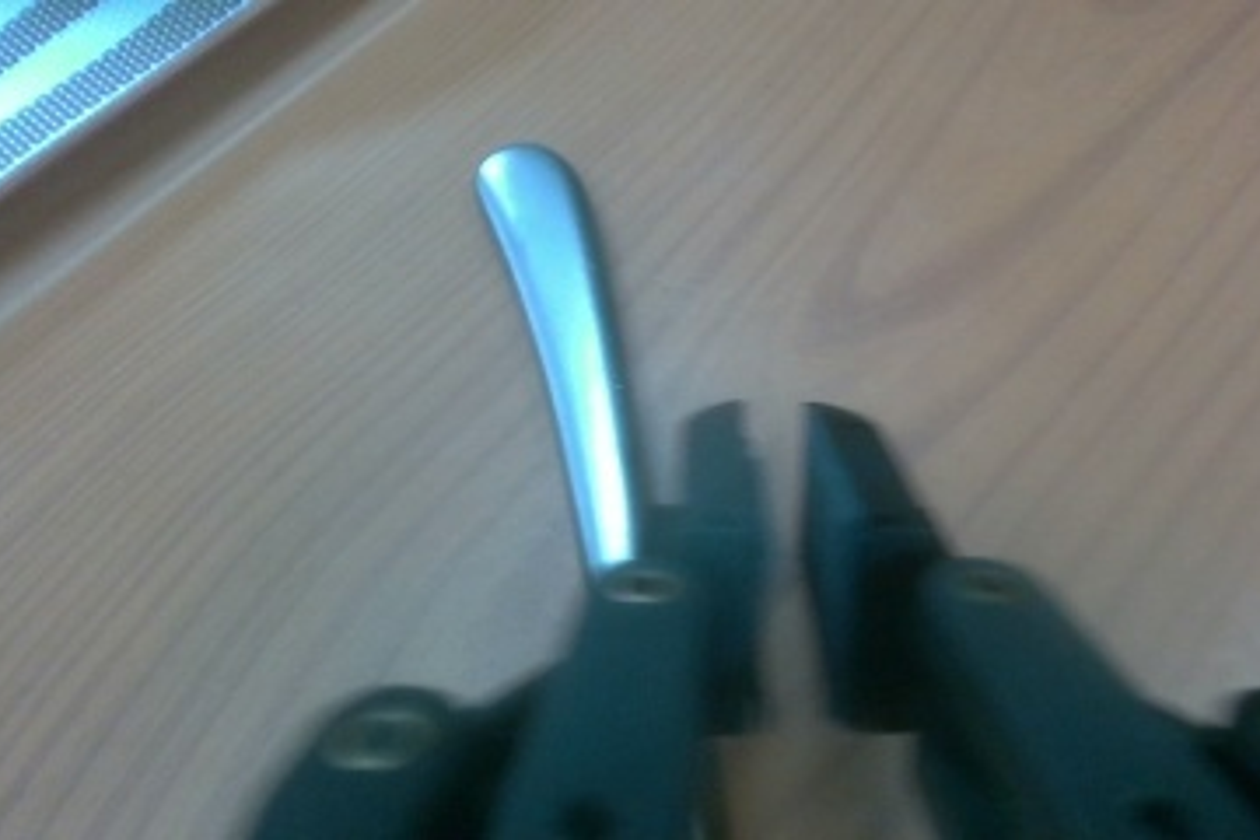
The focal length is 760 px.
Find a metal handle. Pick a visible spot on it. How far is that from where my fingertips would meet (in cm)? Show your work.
Where the fingertips would meet: pixel (769, 463), depth ~ 11.2 cm
Metal handle: pixel (533, 197), depth ~ 13.1 cm
Forward = object depth - fingertip depth = 13.1 - 11.2 = 1.9 cm
Right of the fingertips ~ -3.9 cm
Down from the fingertips ~ -4.5 cm
Straight-line distance = sqrt(forward**2 + right**2 + down**2) = sqrt(1.9**2 + (-3.9)**2 + (-4.5)**2) = 6.3 cm
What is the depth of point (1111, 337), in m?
0.130
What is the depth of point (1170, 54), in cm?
15.4
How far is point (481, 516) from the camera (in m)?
0.118
